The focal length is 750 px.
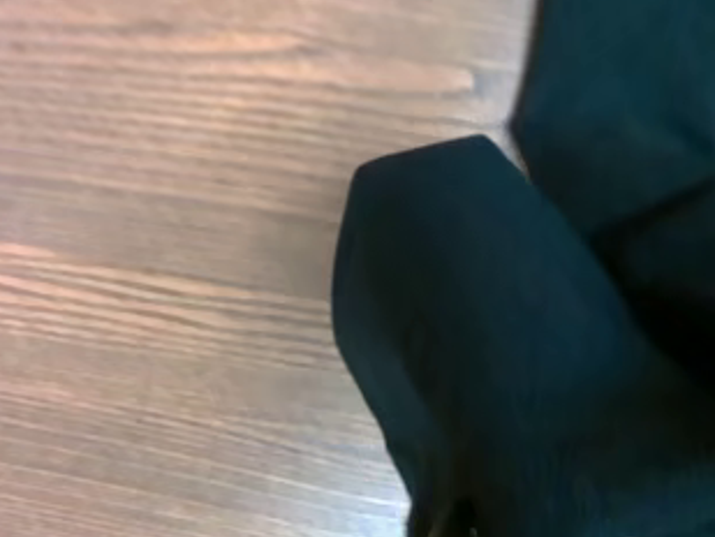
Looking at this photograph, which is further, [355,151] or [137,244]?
[137,244]

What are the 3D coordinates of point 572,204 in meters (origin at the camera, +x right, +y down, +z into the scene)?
(0.098, -0.029, 0.331)

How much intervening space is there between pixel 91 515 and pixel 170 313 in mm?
116

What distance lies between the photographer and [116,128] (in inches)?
15.65

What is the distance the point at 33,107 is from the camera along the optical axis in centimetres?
40.5

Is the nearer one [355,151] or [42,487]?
[355,151]

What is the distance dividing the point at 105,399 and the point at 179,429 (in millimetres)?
41

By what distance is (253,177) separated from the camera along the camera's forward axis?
386 millimetres

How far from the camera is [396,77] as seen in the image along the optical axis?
0.37 m

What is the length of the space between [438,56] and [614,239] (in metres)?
0.12

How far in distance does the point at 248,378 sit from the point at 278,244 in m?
0.07

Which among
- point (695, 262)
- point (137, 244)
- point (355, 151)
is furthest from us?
point (137, 244)

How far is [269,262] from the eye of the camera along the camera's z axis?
0.39 meters

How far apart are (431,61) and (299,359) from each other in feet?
0.53

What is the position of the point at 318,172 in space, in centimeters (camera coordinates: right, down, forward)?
(-1.7, -4.7, 37.9)

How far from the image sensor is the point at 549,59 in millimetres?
341

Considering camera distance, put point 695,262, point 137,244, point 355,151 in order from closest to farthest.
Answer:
1. point 695,262
2. point 355,151
3. point 137,244

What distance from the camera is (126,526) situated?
0.42m

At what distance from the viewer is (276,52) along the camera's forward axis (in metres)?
0.38

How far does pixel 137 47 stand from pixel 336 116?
0.10 m

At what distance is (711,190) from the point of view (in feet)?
1.06

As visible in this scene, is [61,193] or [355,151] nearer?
[355,151]

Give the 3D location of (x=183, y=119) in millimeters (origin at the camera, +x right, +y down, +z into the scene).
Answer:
(-82, -73, 390)
